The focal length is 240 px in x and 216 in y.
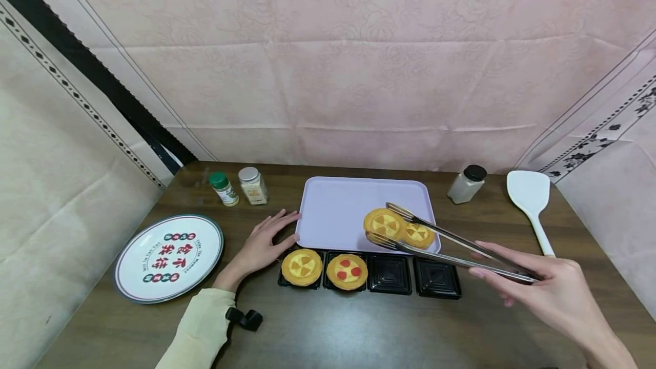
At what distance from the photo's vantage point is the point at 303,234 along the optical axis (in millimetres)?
527

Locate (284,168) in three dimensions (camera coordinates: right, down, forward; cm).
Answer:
(-12.7, -5.1, 68.8)

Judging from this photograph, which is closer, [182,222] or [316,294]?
[316,294]

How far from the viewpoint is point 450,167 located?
64.6 cm

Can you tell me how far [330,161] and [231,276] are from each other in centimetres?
38.6

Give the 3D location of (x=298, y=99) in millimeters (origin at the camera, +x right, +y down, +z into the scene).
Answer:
(-62, -186, 479)

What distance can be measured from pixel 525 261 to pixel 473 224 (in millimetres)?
267

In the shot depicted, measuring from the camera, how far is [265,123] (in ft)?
1.772

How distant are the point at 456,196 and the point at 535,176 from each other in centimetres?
20.1

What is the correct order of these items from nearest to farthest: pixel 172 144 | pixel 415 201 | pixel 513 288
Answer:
pixel 513 288, pixel 415 201, pixel 172 144

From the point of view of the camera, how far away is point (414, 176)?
659 millimetres

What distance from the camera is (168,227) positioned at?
544 mm

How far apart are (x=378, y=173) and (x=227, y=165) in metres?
0.428

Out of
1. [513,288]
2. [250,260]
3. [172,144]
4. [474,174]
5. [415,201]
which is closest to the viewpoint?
[513,288]

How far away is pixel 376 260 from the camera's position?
48.3cm

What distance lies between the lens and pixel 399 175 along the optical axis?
2.185 ft

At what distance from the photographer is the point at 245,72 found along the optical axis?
0.430 metres

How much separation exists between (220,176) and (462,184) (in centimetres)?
53.2

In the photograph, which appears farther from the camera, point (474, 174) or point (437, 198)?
point (437, 198)

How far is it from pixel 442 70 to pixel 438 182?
0.328m

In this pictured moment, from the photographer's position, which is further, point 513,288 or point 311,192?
point 311,192

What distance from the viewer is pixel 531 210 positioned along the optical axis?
55.4cm

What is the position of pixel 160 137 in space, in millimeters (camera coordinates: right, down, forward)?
(-418, -129, 599)
